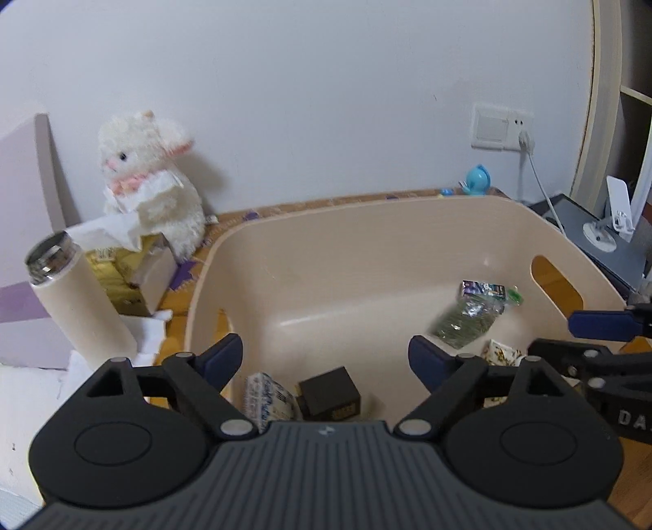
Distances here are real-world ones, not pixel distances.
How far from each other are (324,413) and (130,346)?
0.726ft

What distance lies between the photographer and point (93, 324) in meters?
0.220

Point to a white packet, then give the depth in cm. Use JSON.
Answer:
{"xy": [267, 402], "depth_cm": 19.3}

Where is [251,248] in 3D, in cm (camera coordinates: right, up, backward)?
(-6.6, 1.4, -25.6)

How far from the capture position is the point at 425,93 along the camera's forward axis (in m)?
0.448

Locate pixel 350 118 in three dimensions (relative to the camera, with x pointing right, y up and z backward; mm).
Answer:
(38, 242, -461)

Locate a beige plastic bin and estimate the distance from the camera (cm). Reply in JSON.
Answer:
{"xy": [326, 228], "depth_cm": 26.6}

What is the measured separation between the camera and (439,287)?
0.326 m

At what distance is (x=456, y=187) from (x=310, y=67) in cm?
36.2

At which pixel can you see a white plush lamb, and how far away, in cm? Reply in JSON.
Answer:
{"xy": [151, 188], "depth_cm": 34.3}

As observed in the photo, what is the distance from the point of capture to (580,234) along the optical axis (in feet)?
1.582

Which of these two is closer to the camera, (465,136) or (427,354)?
(427,354)

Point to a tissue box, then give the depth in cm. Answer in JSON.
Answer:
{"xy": [122, 269], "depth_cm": 30.7}

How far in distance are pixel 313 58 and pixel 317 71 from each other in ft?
0.072

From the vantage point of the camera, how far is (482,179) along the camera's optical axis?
1.567 feet

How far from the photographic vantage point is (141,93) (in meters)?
0.360

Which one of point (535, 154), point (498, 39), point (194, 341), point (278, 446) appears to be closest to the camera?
point (278, 446)

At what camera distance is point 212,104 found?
1.328ft

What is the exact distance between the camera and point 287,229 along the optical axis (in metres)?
0.258

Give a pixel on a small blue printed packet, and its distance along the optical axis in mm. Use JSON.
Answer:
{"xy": [483, 290], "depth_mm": 299}

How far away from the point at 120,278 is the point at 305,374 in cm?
25.2

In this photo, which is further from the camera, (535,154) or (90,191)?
(535,154)

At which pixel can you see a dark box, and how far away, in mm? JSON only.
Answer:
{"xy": [330, 394], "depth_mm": 214}
